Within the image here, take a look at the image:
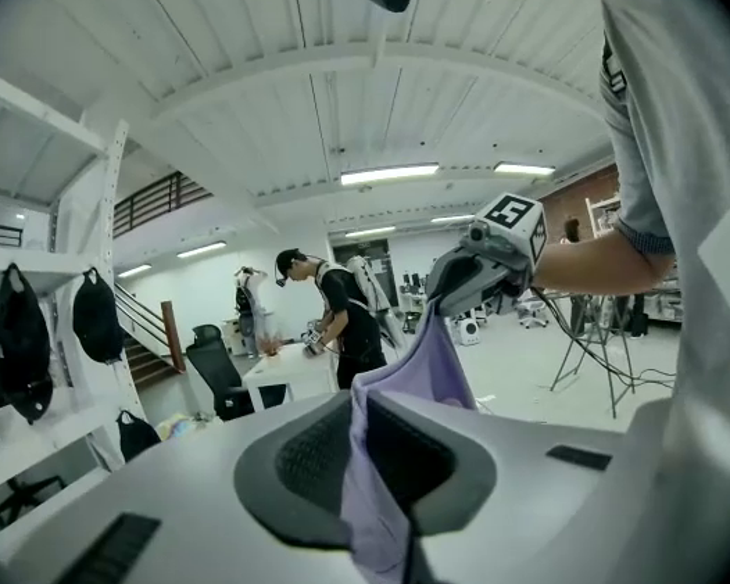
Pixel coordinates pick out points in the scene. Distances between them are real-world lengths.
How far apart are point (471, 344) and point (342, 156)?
3.31 metres

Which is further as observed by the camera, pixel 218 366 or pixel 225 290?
pixel 225 290

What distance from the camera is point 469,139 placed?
2.24m

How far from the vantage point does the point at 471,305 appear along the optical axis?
0.23 meters

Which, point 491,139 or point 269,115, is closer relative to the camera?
point 269,115

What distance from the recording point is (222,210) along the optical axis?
9.712ft

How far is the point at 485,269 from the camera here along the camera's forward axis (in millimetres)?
232

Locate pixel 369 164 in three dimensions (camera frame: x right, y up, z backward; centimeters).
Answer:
(8.3, 178.1, -264.2)

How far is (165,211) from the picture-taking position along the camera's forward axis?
2651mm

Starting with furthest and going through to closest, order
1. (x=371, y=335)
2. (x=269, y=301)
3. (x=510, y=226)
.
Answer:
(x=269, y=301) → (x=371, y=335) → (x=510, y=226)

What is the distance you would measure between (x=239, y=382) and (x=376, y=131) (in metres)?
2.92

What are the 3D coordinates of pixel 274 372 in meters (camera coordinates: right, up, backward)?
(-0.614, -0.552, -1.294)

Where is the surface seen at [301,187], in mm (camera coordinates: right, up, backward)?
(-942, 1582, -2875)

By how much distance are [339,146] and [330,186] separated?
2.633ft

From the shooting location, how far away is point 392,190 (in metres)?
3.62

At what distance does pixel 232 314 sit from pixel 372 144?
3.94m

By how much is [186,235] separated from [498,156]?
587.0cm

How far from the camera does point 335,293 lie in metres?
1.28

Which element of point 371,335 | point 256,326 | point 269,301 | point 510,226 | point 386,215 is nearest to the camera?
point 510,226

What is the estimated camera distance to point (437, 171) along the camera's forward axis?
300.2 centimetres

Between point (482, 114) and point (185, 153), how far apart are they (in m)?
3.10

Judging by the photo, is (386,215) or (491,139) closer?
(491,139)

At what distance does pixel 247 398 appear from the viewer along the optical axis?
4.562ft
